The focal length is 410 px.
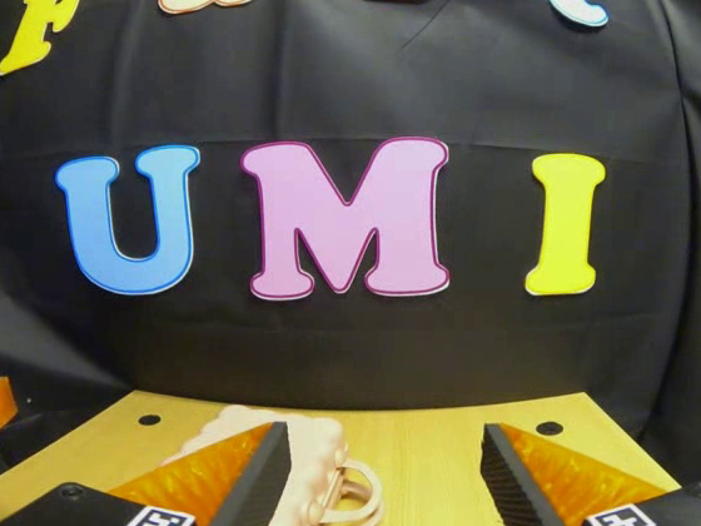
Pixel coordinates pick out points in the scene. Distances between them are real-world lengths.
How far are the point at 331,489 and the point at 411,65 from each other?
799mm

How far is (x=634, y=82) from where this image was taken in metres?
0.631

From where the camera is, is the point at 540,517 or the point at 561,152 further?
the point at 561,152

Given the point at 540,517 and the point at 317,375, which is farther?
the point at 317,375

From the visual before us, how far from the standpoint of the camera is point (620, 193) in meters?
0.671

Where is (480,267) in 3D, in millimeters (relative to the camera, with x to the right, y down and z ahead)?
(234, 10, 700)

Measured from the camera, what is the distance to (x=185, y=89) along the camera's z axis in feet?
2.091

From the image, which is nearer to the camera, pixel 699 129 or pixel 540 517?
pixel 540 517

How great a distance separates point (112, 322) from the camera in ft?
2.381

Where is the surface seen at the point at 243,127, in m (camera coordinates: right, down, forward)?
(-0.191, -0.268, 0.651)

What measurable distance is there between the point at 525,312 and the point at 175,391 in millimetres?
776

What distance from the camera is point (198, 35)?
618mm

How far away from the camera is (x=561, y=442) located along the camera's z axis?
0.608 m

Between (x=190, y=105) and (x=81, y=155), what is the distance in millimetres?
255

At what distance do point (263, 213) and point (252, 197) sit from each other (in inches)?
1.52

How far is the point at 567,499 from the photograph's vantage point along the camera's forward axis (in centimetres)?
7.8

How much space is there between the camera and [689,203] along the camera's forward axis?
0.671m

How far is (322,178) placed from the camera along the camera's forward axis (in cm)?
66.4

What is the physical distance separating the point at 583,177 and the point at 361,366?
0.609 metres

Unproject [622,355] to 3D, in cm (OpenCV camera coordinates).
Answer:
(61.4, 24.5, 73.9)

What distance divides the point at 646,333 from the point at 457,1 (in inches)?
36.03
